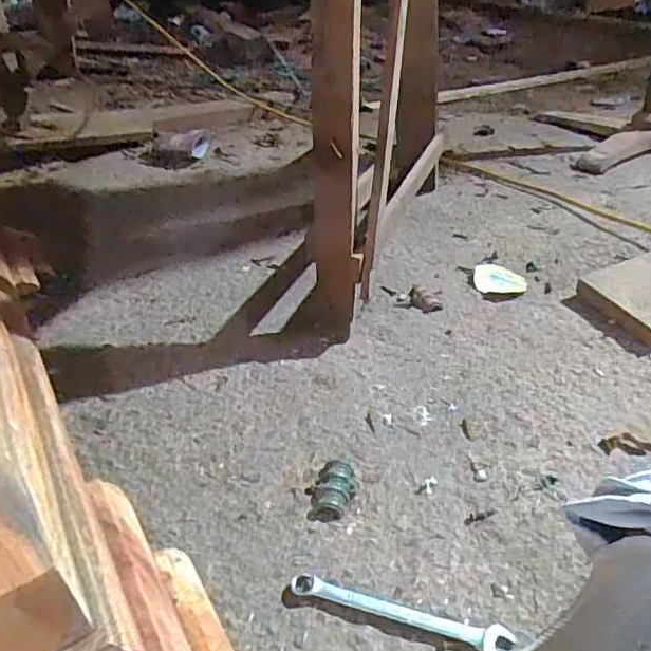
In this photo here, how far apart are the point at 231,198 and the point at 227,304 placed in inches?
17.04

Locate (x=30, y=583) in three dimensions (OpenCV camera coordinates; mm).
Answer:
(-157, 138, 348)

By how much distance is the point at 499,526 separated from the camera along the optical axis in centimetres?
56.1

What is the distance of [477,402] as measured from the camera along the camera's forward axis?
691mm

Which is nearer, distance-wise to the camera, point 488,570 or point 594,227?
point 488,570

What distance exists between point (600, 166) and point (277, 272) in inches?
29.24

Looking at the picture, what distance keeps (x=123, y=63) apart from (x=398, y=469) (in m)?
1.963

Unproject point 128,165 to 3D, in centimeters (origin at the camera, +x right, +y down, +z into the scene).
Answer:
(-42.4, -34.6, 134.2)

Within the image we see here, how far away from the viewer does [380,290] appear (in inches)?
35.01

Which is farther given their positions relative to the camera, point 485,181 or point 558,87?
point 558,87

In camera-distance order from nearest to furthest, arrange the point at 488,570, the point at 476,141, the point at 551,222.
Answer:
the point at 488,570
the point at 551,222
the point at 476,141

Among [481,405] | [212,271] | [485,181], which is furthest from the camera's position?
[485,181]

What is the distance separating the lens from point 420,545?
55.2 cm

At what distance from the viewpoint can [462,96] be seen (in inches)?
70.30

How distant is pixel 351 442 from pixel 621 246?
2.051 feet

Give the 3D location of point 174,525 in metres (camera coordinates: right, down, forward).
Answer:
(-0.134, 0.179, 0.573)

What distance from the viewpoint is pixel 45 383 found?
24.33 inches

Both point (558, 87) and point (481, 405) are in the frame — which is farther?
point (558, 87)

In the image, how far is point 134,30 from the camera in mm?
2541

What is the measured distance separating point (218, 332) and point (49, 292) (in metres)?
0.239

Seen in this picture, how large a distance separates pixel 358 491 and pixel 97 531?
23.3cm

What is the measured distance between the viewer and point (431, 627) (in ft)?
1.604

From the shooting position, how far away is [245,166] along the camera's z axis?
1358mm
